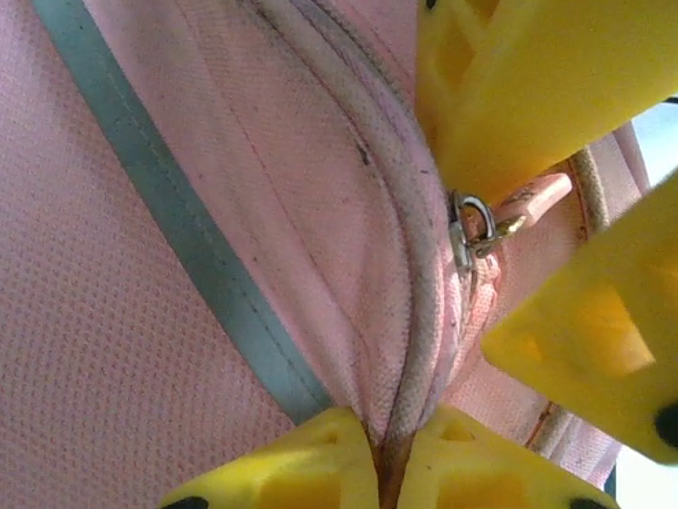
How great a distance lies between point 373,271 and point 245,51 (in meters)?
0.05

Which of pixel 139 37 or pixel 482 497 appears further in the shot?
pixel 139 37

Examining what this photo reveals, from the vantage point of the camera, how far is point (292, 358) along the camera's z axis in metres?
0.10

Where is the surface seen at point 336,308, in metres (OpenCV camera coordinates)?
(0.000, 0.009, 0.092)

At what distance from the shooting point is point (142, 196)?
109mm

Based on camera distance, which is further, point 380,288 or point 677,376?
point 380,288

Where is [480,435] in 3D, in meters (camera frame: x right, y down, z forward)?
(0.021, 0.027, 0.081)

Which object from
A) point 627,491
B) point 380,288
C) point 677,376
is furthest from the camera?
point 627,491

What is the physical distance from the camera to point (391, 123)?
8.4cm

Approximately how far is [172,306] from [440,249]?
0.05m

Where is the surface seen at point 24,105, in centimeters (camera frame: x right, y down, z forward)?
(-6.5, -3.1, 11.5)

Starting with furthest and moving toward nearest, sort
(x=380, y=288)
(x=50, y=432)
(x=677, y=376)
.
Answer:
(x=50, y=432)
(x=380, y=288)
(x=677, y=376)

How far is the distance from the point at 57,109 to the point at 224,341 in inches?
2.37

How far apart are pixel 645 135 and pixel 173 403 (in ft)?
0.74

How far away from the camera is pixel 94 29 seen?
0.373ft

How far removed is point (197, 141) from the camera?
0.11 meters

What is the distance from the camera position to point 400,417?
8.2cm

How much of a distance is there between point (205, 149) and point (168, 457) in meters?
0.06

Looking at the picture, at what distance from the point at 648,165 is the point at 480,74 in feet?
0.61

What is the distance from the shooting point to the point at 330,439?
0.268 ft

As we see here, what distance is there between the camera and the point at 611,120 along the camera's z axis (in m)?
0.09

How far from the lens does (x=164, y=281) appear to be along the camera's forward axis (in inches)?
4.20
